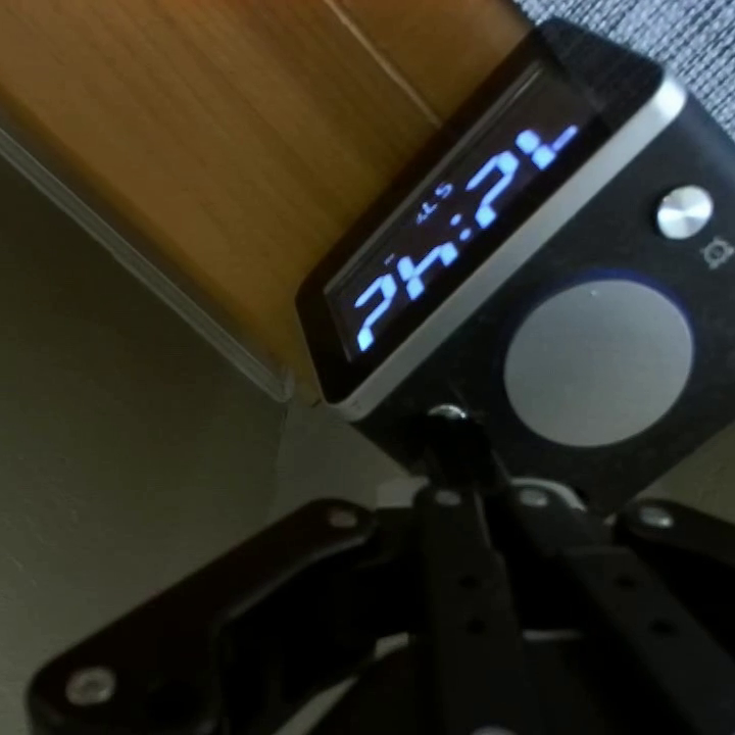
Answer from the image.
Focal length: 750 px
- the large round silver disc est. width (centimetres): 4
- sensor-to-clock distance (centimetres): 15
